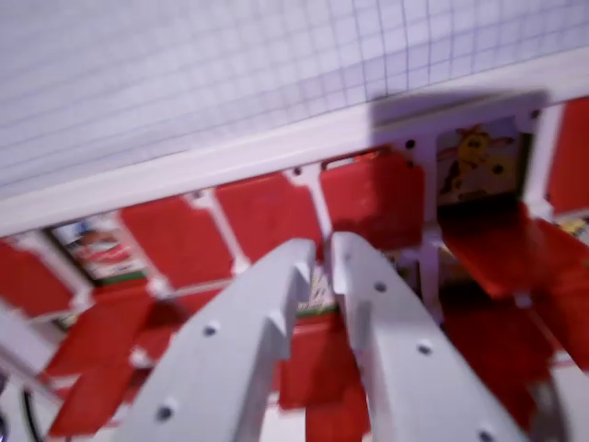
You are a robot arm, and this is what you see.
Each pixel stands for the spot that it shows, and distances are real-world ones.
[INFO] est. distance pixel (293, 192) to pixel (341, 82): 3.2 centimeters
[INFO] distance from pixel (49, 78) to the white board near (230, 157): 4.5 centimeters
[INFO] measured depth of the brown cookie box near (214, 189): not in frame
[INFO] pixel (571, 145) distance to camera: 8.4 centimeters
